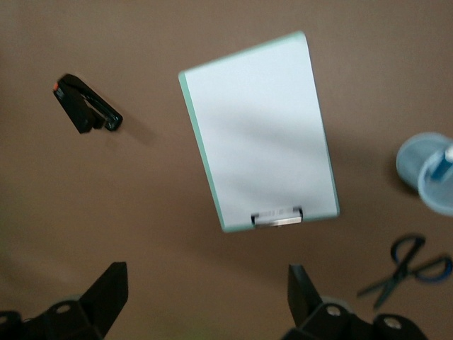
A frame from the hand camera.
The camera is 47.9 centimeters above the table.
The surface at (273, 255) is 0.0 centimeters above the table.
